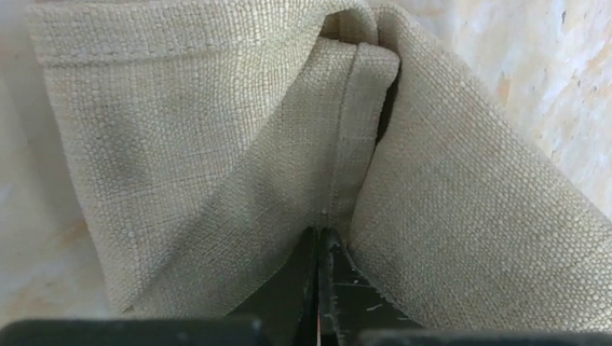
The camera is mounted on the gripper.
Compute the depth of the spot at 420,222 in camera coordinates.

120 millimetres

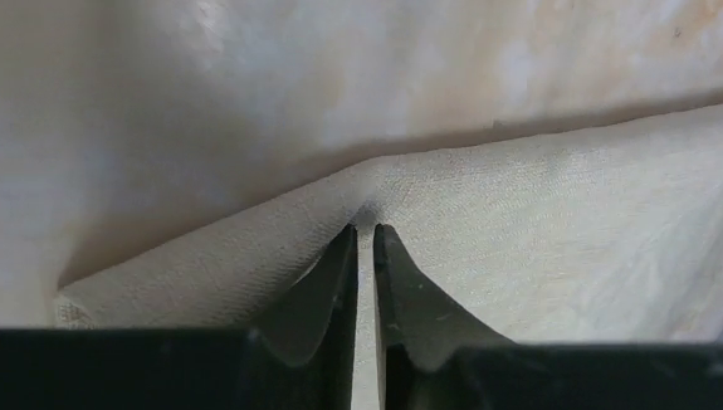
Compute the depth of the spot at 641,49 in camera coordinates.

197 millimetres

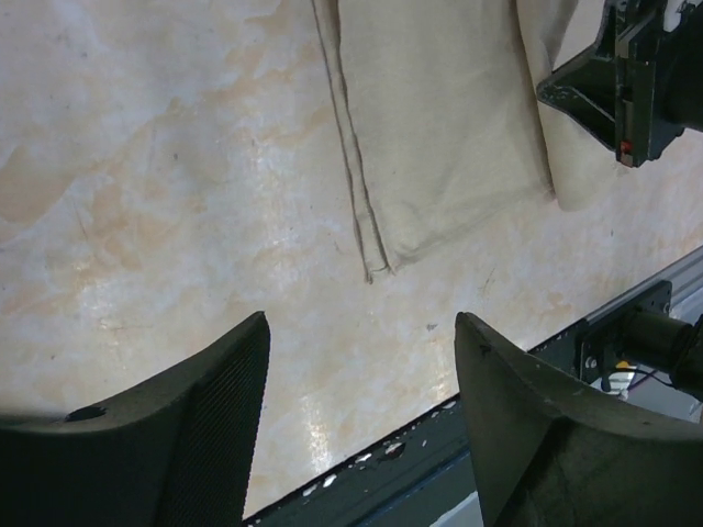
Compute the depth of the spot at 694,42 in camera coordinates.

214 millimetres

